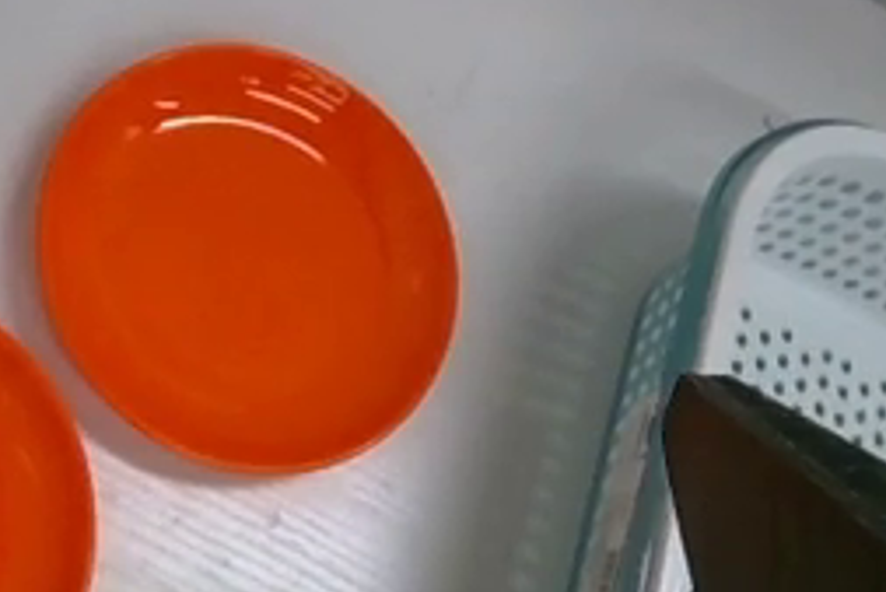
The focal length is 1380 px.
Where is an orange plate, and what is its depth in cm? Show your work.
Pixel: (243, 225)
Endpoints: (248, 47), (248, 467)
Span in the image = 467 - 47 = 420 px
Actual span: about 14.7 cm
Distance = focal length * actual span / span in the image = 1380 * 14.7 / 420 = 48.3 cm
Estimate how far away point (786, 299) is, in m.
0.556
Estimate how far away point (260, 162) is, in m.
0.481
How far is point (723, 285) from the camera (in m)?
0.440
